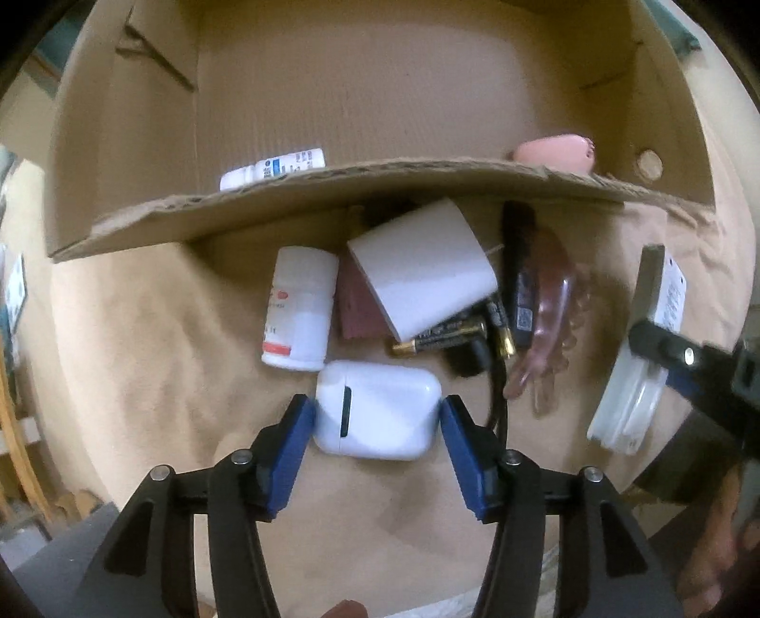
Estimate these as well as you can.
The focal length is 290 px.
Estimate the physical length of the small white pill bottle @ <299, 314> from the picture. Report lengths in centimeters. 5.2
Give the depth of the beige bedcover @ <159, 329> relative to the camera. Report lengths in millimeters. 128
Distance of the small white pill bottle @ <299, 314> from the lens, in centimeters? 11.7
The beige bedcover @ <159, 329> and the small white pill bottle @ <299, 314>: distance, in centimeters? 8.8
